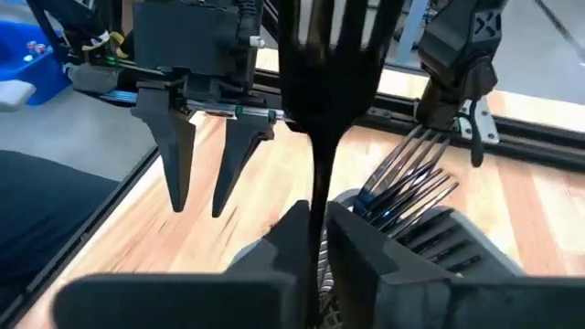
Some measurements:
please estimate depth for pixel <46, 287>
28 cm
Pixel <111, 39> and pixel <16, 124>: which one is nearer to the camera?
Pixel <111, 39>
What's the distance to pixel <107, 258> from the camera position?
30 cm
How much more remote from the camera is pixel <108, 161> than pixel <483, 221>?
96 cm
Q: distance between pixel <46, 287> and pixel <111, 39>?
43 cm
